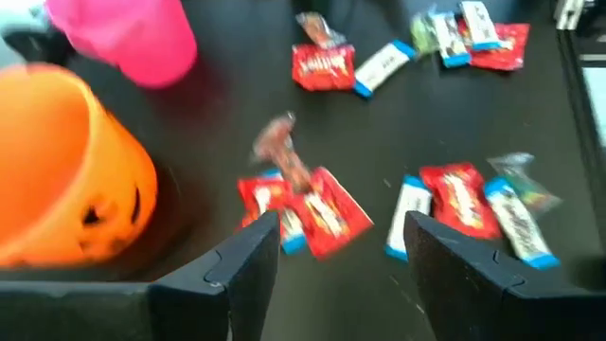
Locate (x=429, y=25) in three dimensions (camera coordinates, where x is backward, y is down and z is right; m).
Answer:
(-0.408, -0.199, 0.165)

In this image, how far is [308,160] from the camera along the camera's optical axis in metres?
0.37

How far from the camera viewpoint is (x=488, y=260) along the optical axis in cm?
6.7

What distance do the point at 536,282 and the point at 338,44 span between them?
16.03 inches

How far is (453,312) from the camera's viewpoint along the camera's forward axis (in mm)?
74

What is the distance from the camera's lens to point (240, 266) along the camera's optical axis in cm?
6.6

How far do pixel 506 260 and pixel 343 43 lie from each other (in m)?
0.40

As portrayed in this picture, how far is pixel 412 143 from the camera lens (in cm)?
36.0

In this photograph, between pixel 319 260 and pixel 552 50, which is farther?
pixel 552 50

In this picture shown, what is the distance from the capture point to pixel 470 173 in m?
0.33

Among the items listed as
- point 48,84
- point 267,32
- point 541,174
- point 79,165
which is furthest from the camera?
point 267,32

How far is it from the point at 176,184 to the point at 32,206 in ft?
0.50

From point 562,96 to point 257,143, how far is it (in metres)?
0.37

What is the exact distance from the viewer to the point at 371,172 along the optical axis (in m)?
0.35

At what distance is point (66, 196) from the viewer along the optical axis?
22.9cm

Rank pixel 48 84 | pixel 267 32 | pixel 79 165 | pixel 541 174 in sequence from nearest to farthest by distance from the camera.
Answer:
pixel 48 84 < pixel 541 174 < pixel 79 165 < pixel 267 32

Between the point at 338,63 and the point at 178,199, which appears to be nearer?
the point at 178,199

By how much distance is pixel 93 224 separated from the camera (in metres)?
0.27

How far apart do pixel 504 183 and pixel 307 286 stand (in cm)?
23.0

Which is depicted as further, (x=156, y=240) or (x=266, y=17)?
(x=266, y=17)

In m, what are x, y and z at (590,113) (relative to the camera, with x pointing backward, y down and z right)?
(-0.352, -0.070, 0.330)

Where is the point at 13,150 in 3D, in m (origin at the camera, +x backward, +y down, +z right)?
(-0.317, -0.025, -0.305)

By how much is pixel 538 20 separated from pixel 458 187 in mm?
279
